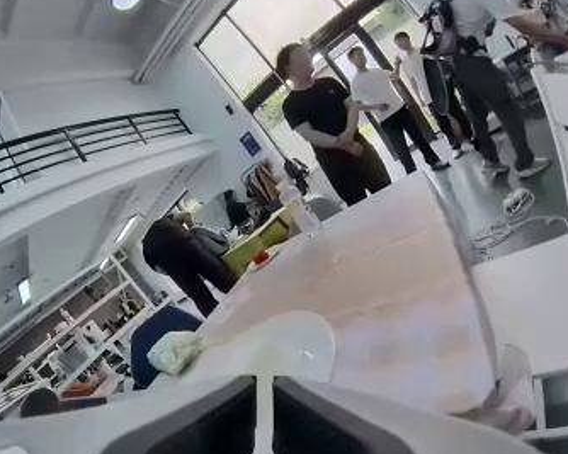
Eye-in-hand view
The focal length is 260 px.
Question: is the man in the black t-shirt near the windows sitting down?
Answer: no, he's standing

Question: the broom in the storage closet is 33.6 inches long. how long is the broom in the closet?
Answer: the broom is 33.6 inches long.

Question: what's the real distance the point at (186, 152) to the point at (305, 371)
(in centimetres)
Answer: ~495.6 cm.

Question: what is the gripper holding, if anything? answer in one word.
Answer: nothing

Question: Report the point-to-point distance between the plate at (295, 346) and the table at (385, 281). (in centimetres)
Answer: ~16.1 cm.

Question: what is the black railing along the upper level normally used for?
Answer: it's there to keep people from falling off the upper level.

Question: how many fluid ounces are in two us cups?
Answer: two us cups is 16 fluid ounces.

